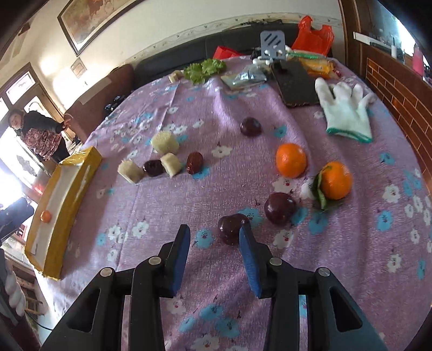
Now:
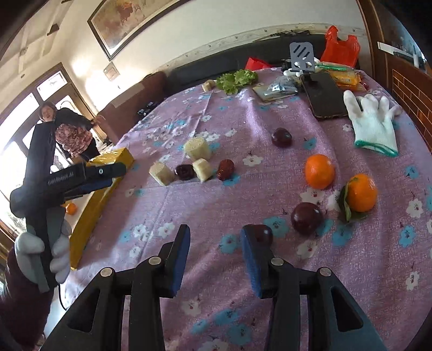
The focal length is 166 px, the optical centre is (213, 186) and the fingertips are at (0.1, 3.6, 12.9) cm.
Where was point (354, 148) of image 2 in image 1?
[326, 135]
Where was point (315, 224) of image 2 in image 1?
[289, 213]
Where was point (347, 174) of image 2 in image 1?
[320, 161]
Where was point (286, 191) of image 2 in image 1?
[257, 181]
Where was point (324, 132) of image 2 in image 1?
[294, 120]
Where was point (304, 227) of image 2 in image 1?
[278, 217]
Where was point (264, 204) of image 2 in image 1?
[236, 195]
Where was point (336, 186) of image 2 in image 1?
[309, 175]
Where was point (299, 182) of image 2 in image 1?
[270, 171]
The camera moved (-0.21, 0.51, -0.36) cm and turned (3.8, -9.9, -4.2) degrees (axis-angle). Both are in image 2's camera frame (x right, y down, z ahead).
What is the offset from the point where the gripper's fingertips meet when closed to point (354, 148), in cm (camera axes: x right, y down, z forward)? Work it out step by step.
In image 1: (326, 135)
Lens distortion: too large to triangulate
Depth by eye ≈ 15.2 cm
Right of the camera ≈ 18.1 cm
Down from the camera ≈ -4.9 cm
Offset = (right, down, depth) − fingertips = (18.1, -4.9, 15.2) − (0.1, 3.6, 12.9) = (18.0, -8.5, 2.3) cm
If I closed now, would that point be between the fingertips? no
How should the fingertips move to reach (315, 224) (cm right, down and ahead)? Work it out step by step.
In image 1: (289, 213)
Lens distortion: too large to triangulate
Depth by eye ≈ 11.9 cm
Right of the camera ≈ 8.7 cm
Down from the camera ≈ 3.3 cm
Offset = (right, down, depth) − fingertips = (8.7, 3.3, 11.9) − (0.1, 3.6, 12.9) = (8.6, -0.3, -1.0) cm
If I closed now, would that point be between the fingertips? no
